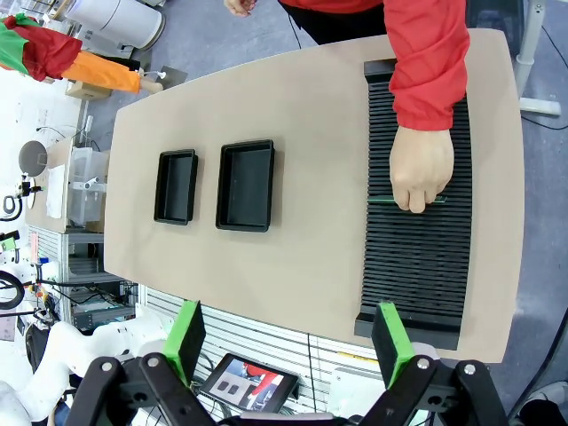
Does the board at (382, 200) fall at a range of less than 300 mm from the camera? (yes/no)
No.
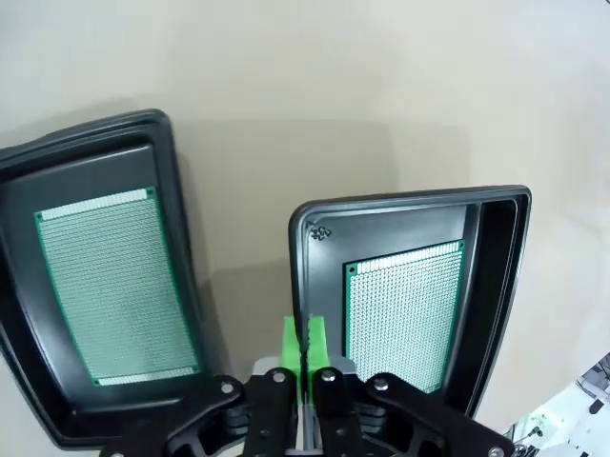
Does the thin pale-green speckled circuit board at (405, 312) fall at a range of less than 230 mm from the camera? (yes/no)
Yes.
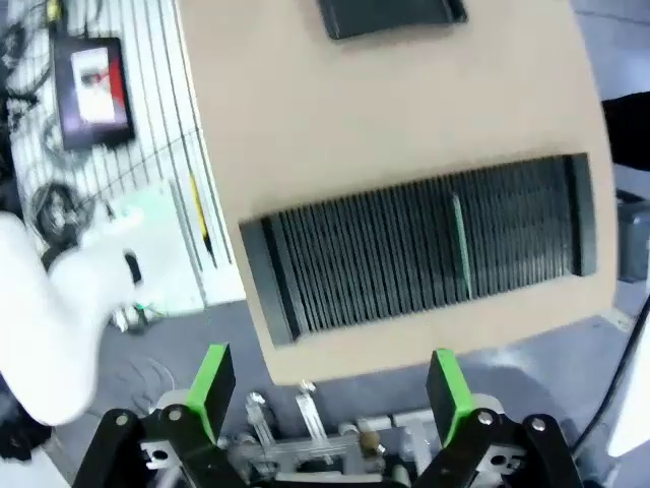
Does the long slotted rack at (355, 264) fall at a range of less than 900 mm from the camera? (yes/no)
Yes.
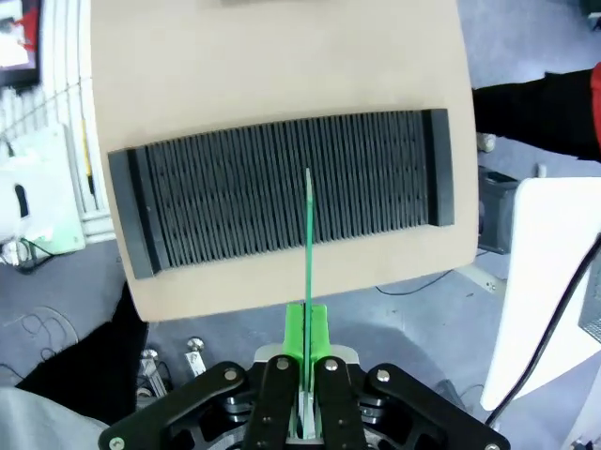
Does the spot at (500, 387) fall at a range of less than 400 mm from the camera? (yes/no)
No.
